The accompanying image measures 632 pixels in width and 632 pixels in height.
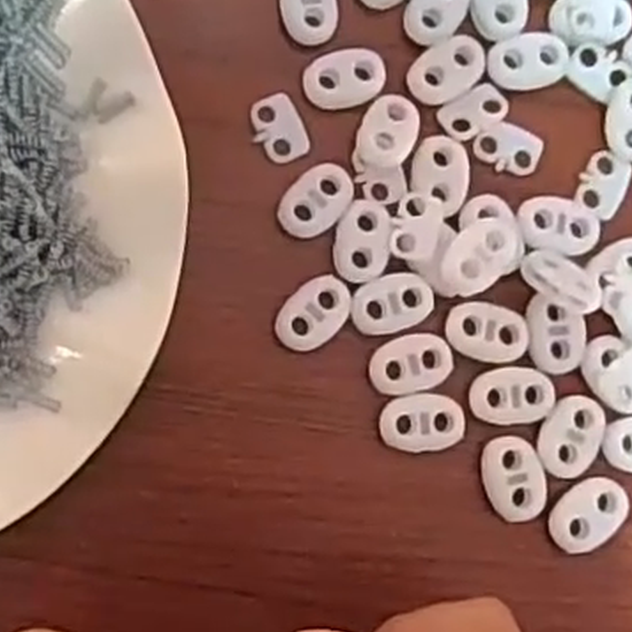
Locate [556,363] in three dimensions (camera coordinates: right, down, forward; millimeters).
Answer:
(64, 13, 287)

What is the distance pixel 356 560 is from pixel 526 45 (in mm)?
151

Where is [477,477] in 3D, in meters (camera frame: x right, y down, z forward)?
(0.043, 0.044, 0.283)

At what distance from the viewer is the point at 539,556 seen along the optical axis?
0.283 m

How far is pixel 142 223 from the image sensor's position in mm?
252

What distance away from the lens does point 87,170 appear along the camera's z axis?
10.12 inches

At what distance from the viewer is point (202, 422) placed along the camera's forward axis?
0.272 m

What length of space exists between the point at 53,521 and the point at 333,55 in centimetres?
15.0

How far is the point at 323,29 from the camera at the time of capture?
284mm

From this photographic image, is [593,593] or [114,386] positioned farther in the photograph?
[593,593]

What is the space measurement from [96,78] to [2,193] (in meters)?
0.040

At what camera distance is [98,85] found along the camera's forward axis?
25.8 cm

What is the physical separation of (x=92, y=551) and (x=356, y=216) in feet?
0.383

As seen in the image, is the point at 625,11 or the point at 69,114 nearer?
the point at 69,114

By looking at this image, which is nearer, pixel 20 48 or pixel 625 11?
pixel 20 48

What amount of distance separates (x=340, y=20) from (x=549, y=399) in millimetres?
120

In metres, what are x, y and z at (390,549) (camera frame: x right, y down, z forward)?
(0.019, 0.064, 0.277)

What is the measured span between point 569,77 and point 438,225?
6.0 cm

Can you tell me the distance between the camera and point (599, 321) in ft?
0.946

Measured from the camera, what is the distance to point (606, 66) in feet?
0.987

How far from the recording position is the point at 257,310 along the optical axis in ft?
0.909
